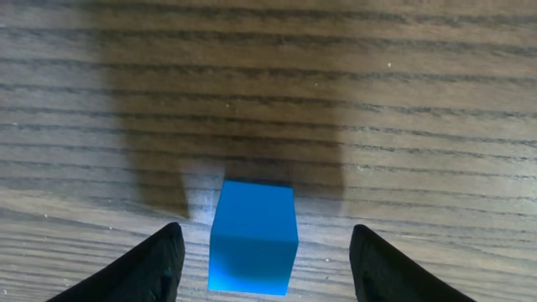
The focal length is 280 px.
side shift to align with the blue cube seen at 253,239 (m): left 0.004
